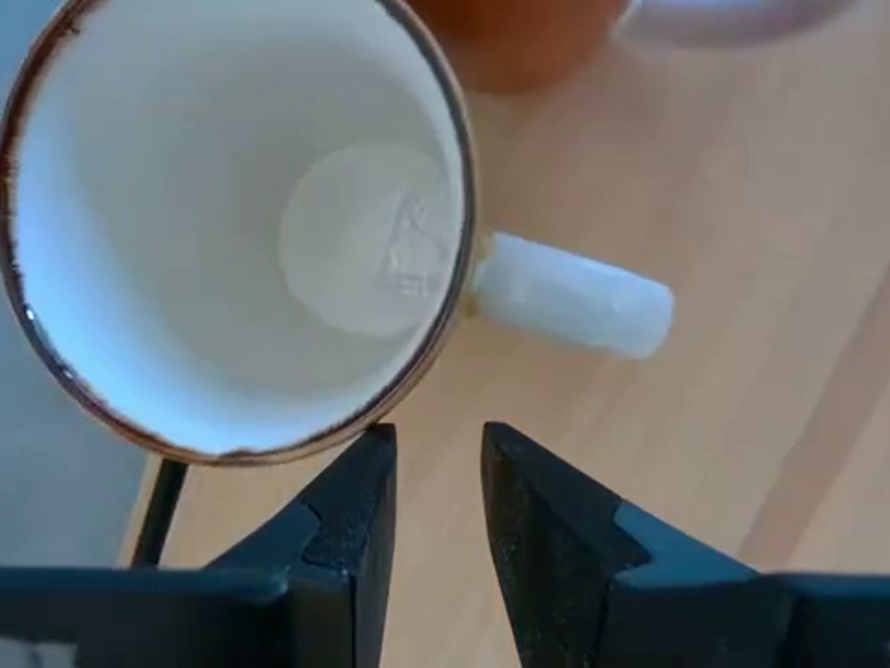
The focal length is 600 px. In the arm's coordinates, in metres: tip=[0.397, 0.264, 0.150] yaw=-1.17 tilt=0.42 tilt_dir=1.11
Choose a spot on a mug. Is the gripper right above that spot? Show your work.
Mug: pixel (516, 43)
Spot straight below the gripper: (493, 384)
Gap right in the picture ≈ 0.011 m
Gap up in the picture ≈ 0.093 m
Picture right, in the arm's axes = (cos(yaw), sin(yaw)) = (cos(-1.17), sin(-1.17)) = (0.390, -0.921)
Picture up, in the arm's axes = (-sin(yaw), cos(yaw)) = (0.921, 0.390)
Move = gap right × picture right + gap up × picture up = 0.011 × (0.390, -0.921) + 0.093 × (0.921, 0.390) = (0.090, 0.026) m
Goal = tip + move = (0.397, 0.264) + (0.090, 0.026) = (0.487, 0.290) m
Length of the move = √(0.090² + 0.026²) = 0.094 m
Lined up (within 0.02 m)? 0.094 ≥ 0.02, so no
